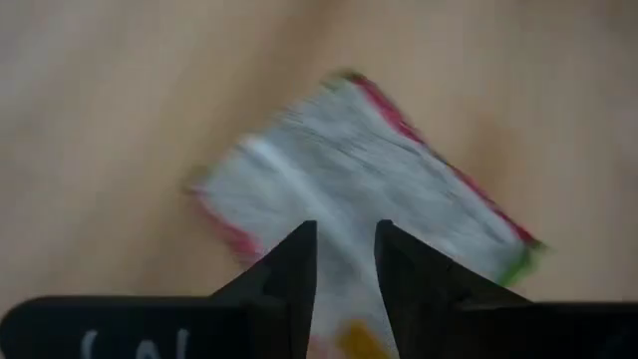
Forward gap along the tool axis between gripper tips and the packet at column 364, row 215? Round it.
Around 4 centimeters.
